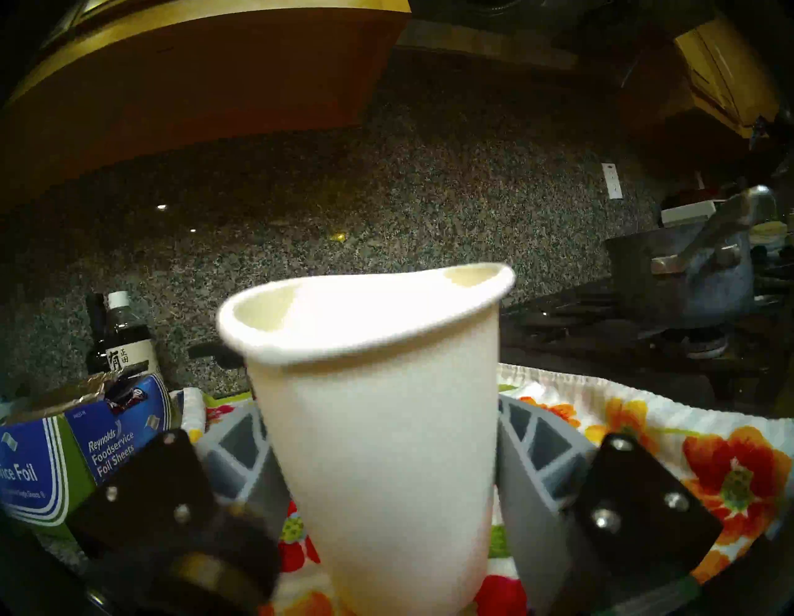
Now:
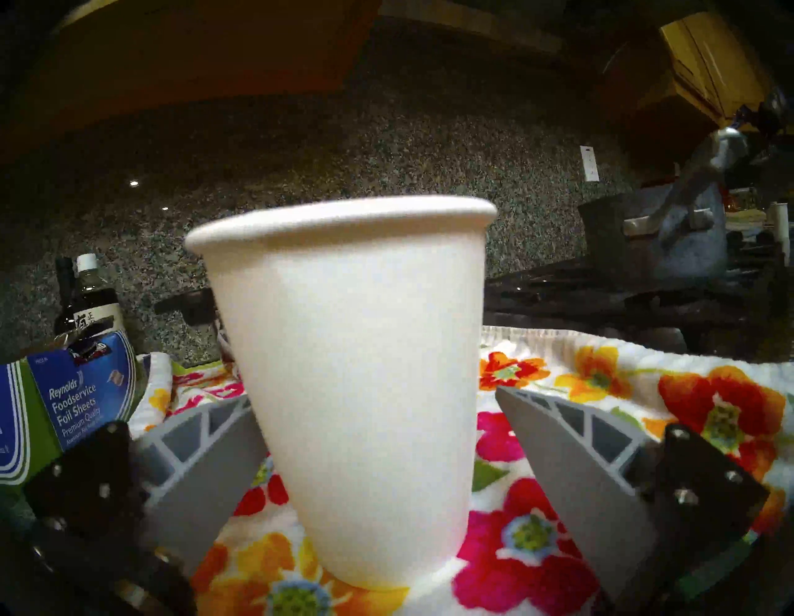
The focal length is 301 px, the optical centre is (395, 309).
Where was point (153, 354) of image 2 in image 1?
[186, 390]
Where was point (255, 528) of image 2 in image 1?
[297, 585]
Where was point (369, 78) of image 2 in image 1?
[388, 110]
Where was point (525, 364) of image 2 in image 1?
[555, 410]
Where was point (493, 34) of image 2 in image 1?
[509, 57]
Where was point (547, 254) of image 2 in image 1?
[573, 275]
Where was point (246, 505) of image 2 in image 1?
[285, 562]
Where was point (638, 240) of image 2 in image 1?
[666, 278]
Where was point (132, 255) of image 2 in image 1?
[164, 290]
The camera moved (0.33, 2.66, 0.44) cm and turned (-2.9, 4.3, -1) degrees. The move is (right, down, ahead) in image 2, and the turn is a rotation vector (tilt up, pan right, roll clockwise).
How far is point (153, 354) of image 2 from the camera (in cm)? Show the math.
Match in image 1: (186, 390)
Lens distortion: too large to triangulate
Estimated depth ≈ 33.7 cm
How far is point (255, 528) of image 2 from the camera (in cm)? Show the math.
Match in image 1: (297, 585)
Lens distortion: too large to triangulate
Estimated depth ≈ 11.3 cm
